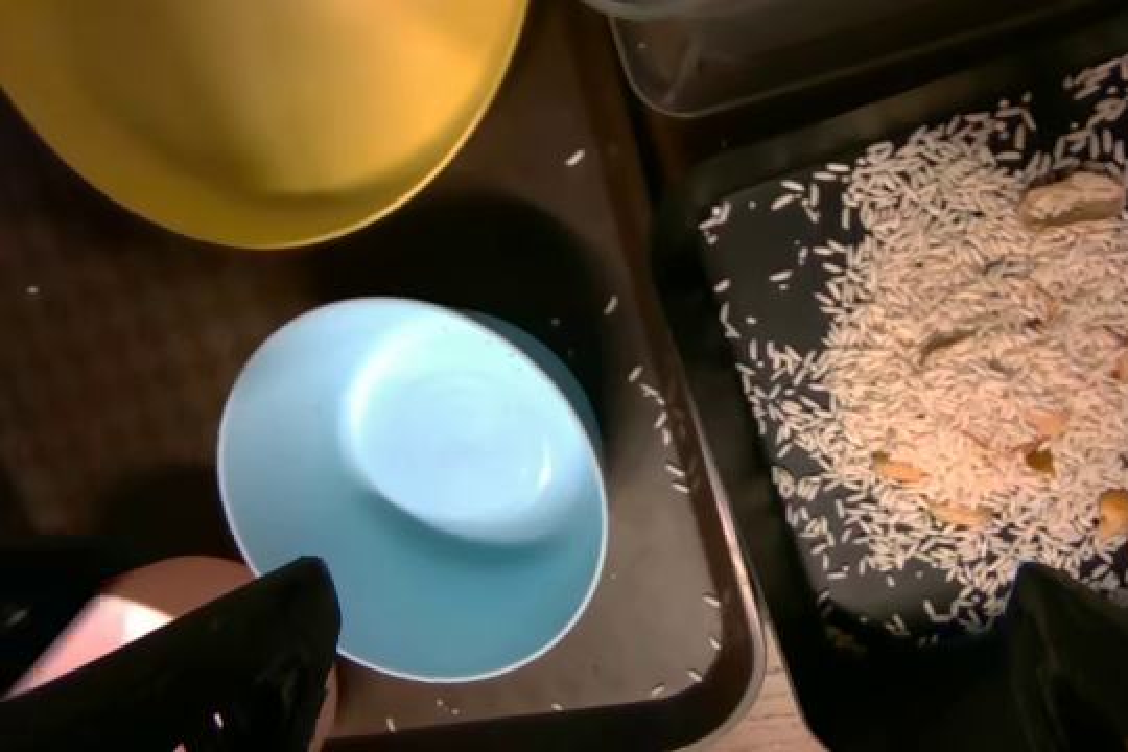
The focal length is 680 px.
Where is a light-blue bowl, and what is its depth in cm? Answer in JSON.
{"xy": [410, 445], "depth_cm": 24.2}
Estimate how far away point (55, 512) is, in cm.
27.5
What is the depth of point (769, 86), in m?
0.196
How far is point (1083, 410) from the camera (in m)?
0.203
